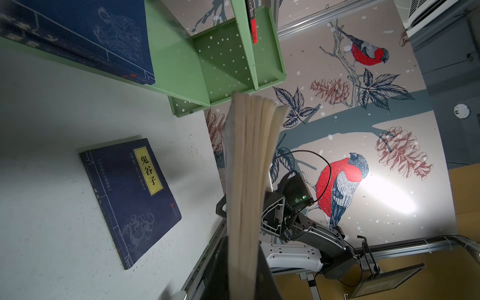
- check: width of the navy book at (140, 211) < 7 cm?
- No
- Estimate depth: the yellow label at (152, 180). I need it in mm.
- Close to 348 mm.
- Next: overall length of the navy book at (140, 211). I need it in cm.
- My estimate is 18.3 cm.
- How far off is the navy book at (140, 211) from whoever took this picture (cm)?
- Maybe 30.7 cm.
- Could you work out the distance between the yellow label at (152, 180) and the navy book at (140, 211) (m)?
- Somewhere around 0.061 m.
